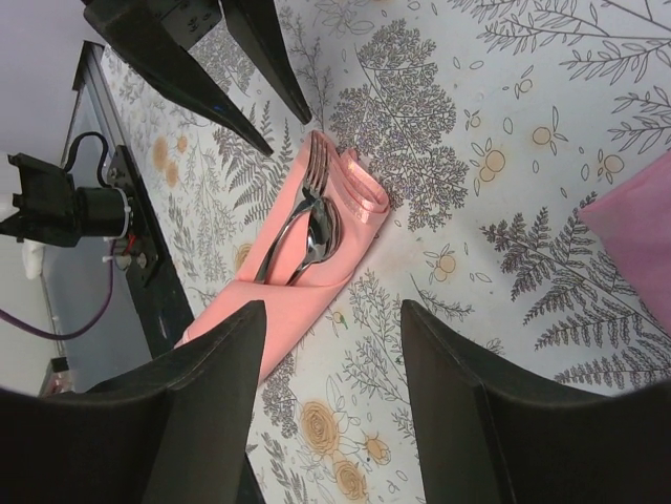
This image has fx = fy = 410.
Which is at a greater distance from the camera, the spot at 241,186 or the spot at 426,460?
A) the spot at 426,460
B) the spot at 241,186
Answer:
B
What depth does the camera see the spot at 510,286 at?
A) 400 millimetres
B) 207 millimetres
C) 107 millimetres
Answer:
B
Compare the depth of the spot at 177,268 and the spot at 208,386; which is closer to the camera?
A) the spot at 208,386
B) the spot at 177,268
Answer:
A
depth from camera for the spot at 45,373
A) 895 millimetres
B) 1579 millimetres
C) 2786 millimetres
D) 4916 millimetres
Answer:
A
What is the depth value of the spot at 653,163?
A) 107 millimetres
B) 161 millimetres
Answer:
B
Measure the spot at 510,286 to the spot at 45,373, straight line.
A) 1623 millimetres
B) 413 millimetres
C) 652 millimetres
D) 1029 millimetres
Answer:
D
